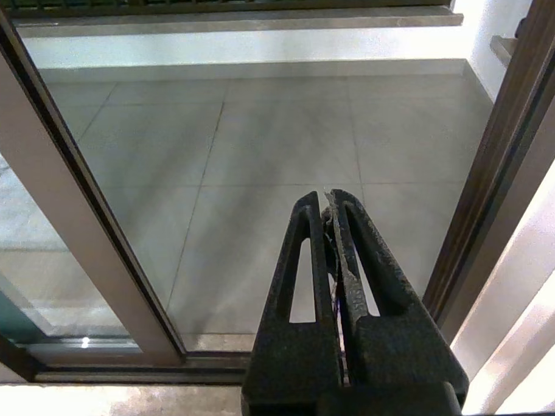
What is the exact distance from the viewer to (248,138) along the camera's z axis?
167.9cm

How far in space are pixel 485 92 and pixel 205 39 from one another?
1379 mm

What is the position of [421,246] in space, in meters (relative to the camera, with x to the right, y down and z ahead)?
(0.462, 0.124, 1.230)

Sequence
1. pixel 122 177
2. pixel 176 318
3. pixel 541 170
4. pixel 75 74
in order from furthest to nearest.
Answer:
1. pixel 75 74
2. pixel 122 177
3. pixel 176 318
4. pixel 541 170

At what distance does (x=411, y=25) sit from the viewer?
74.01 inches

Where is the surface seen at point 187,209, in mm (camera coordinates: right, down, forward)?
(-322, 6, 1421)

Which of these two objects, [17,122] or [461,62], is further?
[461,62]

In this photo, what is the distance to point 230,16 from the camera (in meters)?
1.925

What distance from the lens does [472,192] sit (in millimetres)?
574

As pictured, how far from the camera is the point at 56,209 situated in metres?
0.617

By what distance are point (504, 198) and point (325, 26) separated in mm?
1666

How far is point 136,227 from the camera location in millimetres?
1380

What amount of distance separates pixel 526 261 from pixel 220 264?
0.918m

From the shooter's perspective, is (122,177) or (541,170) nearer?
(541,170)

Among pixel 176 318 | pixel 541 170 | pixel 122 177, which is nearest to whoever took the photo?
pixel 541 170

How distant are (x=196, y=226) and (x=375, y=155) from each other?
745mm

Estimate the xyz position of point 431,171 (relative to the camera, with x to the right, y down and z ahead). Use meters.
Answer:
(0.586, -0.140, 1.463)

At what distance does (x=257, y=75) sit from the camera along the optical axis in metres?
2.008

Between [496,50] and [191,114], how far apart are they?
138.3 cm

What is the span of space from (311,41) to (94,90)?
112.6 centimetres

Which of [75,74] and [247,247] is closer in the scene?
[247,247]

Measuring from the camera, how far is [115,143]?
67.34 inches

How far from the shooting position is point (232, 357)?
99.9cm
